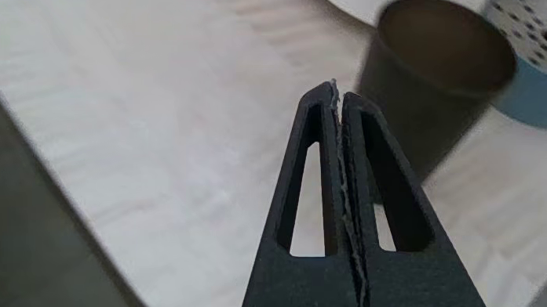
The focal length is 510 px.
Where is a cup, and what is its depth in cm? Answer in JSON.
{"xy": [417, 88], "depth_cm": 25.3}
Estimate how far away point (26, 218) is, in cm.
115.0
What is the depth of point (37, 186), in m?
1.20
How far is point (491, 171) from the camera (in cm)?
38.0
